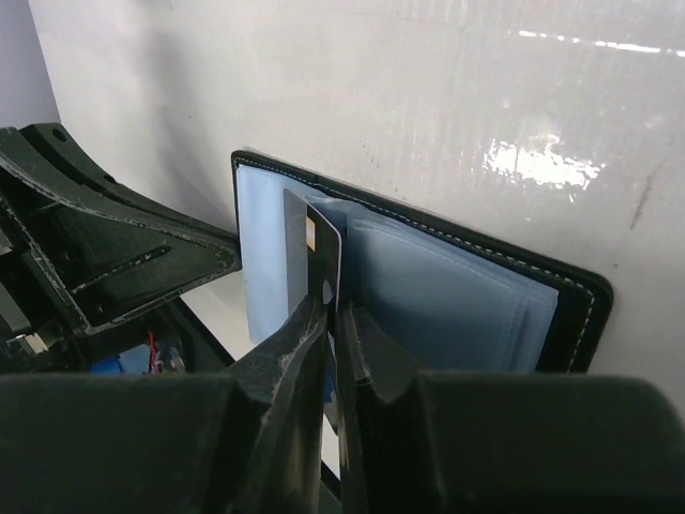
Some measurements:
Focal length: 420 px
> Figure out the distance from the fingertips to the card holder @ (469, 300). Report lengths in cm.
5.0
